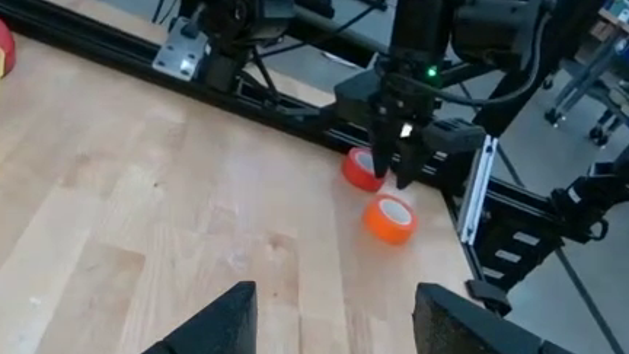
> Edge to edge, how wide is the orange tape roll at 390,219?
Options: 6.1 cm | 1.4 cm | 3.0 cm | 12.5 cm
6.1 cm
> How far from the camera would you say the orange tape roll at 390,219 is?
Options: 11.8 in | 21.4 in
21.4 in
